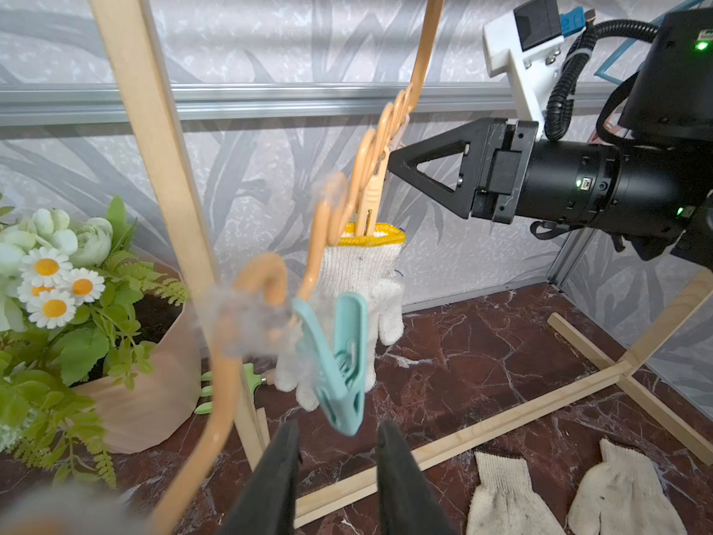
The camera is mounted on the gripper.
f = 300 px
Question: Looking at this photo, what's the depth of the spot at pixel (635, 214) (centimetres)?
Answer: 21.8

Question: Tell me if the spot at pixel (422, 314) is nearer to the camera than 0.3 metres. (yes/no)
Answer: No

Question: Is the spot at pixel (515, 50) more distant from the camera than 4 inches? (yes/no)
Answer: Yes

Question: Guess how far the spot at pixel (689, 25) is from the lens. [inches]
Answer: 6.9

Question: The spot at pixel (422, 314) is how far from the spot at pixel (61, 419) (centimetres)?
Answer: 56.0

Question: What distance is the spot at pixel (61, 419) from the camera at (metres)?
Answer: 0.224

